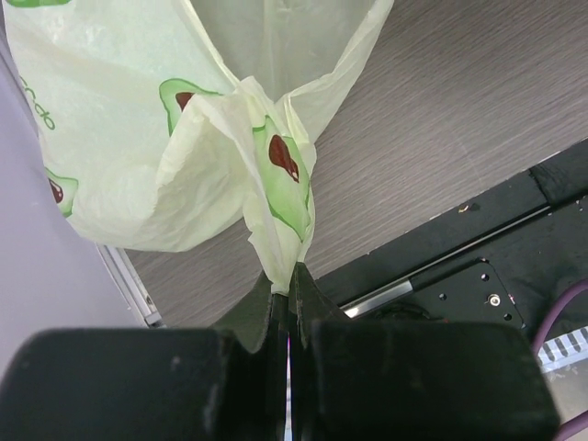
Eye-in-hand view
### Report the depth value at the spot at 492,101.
It's about 30.6 cm away.

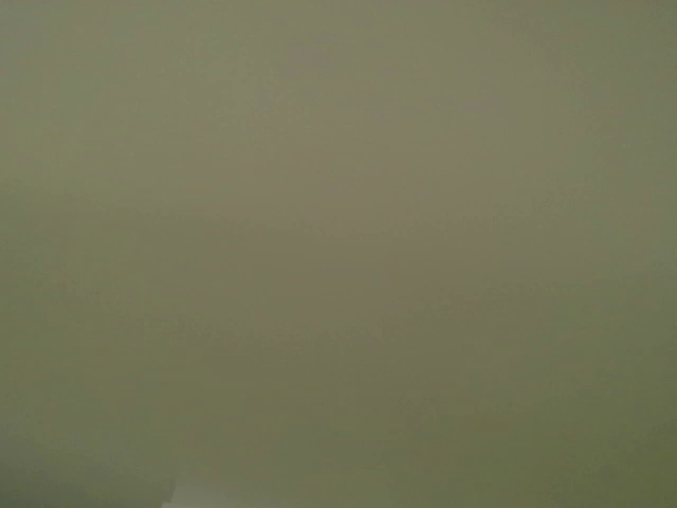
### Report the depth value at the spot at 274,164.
It's about 2.9 cm away.

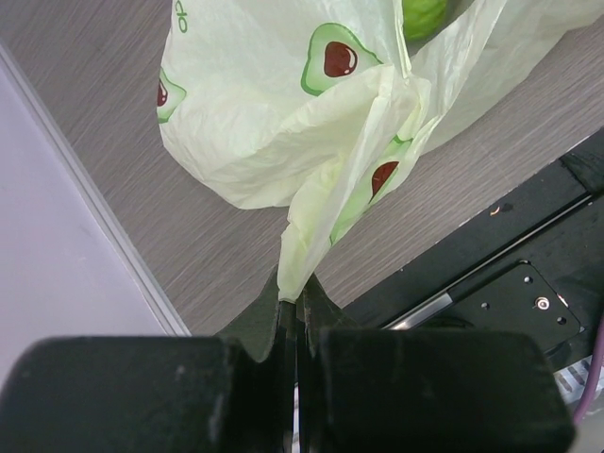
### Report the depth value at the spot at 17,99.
It's about 54.4 cm away.

